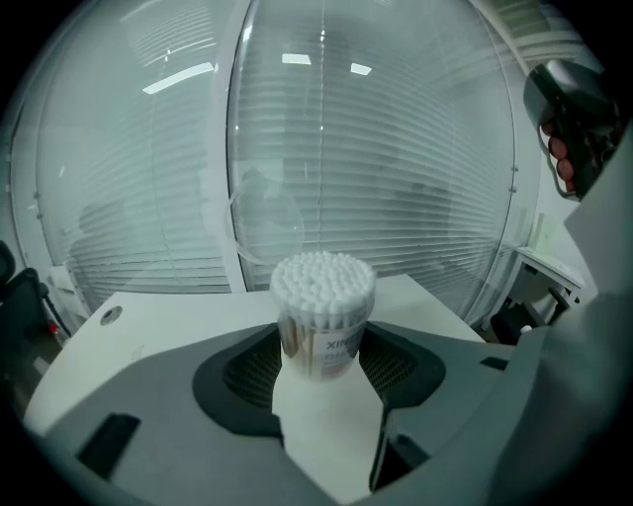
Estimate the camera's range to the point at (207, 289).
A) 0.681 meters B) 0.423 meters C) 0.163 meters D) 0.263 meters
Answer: D
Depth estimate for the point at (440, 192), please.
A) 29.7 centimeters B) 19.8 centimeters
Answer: A
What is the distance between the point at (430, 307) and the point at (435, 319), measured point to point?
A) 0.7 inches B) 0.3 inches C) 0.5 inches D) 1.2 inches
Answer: D
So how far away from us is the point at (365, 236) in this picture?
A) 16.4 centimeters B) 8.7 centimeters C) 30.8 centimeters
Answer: C
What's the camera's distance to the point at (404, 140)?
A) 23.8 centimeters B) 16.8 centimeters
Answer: A
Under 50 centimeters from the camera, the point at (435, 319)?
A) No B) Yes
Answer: B
